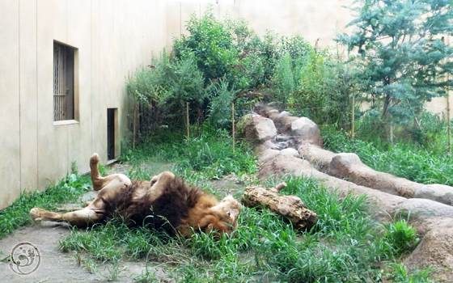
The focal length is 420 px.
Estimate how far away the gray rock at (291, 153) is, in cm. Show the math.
Opposite edges: (280, 150), (299, 154)
Actual size ~ 33.6 cm
Size in pixels = sqrt((299 - 280)**2 + (154 - 150)**2) = 19 px
Depth = focal length * actual size / size in pixels = 420 * 33.6 / 19 = 742.7 cm
